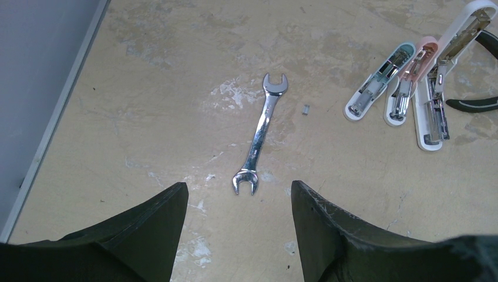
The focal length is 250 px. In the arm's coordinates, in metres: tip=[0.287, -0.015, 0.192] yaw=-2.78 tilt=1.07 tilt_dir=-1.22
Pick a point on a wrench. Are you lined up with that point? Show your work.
Wrench: at (246, 174)
Where the gripper would land if it went straight down: (243, 195)
Gap right in the picture ≈ 0.004 m
Gap up in the picture ≈ 0.026 m
Picture right, in the arm's axes = (cos(yaw), sin(yaw)) = (cos(-2.78), sin(-2.78)) = (-0.935, -0.354)
Picture up, in the arm's axes = (-sin(yaw), cos(yaw)) = (0.354, -0.935)
Move = gap right × picture right + gap up × picture up = 0.004 × (-0.935, -0.354) + 0.026 × (0.354, -0.935) = (0.005, -0.026) m
Target = tip + move = (0.287, -0.015) + (0.005, -0.026) = (0.292, -0.041) m
Length of the move = √(0.005² + (-0.026)²) = 0.026 m
Lined up (within 0.02 m)? 0.026 ≥ 0.02, so no
